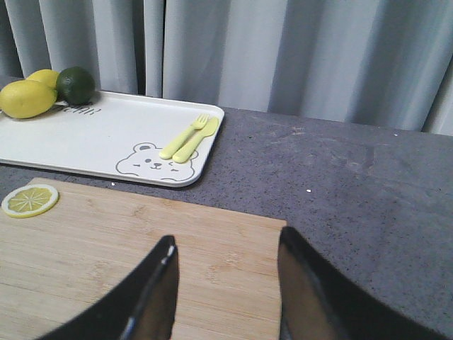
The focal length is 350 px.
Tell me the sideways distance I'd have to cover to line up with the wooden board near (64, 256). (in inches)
Maybe 6.4 in left.

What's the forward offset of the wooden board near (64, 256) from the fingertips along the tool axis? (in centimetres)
19.3 cm forward.

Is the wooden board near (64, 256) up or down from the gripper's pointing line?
Go down.

